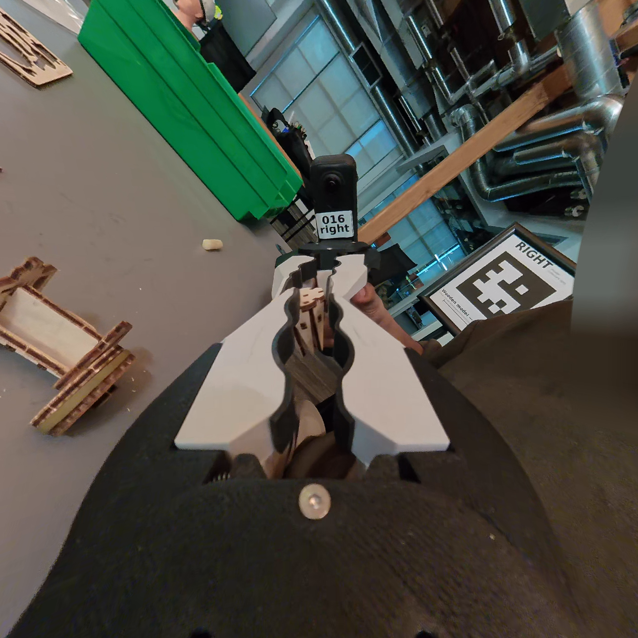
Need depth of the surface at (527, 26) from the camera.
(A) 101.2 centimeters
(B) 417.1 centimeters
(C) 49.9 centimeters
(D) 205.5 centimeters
D
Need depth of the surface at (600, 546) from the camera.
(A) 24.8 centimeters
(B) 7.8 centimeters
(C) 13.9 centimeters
C
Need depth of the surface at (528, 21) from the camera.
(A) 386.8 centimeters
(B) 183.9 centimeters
B
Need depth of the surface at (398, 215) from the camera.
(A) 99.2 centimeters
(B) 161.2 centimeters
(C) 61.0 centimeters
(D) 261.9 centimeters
D
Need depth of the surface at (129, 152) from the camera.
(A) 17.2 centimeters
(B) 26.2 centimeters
B
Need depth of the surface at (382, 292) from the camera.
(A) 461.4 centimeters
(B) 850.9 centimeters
A
